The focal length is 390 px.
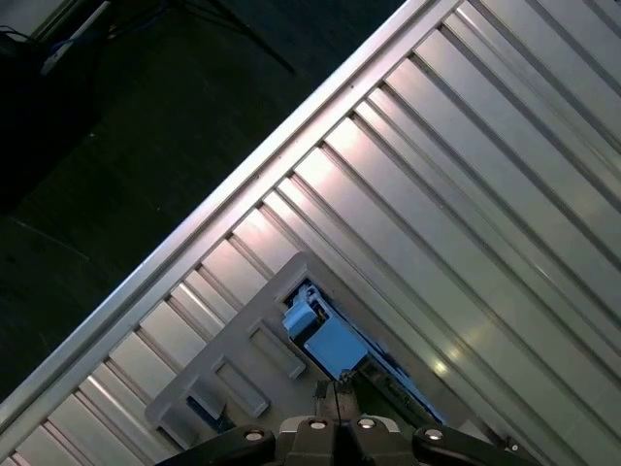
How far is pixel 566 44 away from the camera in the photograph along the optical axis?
0.35 metres

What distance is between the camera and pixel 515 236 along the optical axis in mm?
356

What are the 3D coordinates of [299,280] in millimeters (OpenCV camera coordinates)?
(-10, 35, 320)

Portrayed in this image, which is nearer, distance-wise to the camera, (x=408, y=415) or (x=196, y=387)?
(x=408, y=415)

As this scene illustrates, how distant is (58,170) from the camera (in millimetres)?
1107

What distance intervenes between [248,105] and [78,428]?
0.96 m

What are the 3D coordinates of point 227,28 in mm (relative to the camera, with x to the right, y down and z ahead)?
(-247, -618, 1127)

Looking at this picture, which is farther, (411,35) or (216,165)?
(216,165)

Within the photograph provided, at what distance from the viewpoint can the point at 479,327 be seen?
355 millimetres

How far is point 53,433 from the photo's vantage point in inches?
13.63

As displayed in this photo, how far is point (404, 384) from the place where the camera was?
8.46 inches

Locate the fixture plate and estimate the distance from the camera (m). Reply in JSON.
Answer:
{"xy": [209, 373], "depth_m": 0.338}

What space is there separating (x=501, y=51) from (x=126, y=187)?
3.410 ft

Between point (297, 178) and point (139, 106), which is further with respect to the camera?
point (139, 106)

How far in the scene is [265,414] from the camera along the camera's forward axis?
0.34 m

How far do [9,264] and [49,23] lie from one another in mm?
676

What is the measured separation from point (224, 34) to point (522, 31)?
98.4 cm

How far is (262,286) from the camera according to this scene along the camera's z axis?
34.8 centimetres
